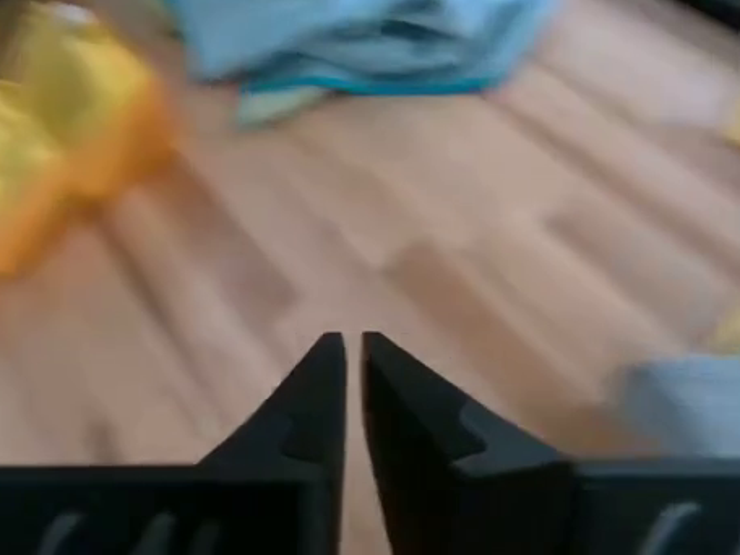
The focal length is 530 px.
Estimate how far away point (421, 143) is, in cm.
36.4
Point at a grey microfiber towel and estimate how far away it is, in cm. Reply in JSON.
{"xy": [721, 406], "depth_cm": 25.8}
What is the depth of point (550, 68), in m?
0.366
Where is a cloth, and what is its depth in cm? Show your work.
Location: (370, 33)
Edges: (182, 32), (537, 32)
Apparent size = 537 - 182 = 355 px
Actual size ≈ 27.2 cm
Depth = focal length × actual size / apparent size = 530 × 27.2 / 355 = 40.6 cm
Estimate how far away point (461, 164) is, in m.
0.351
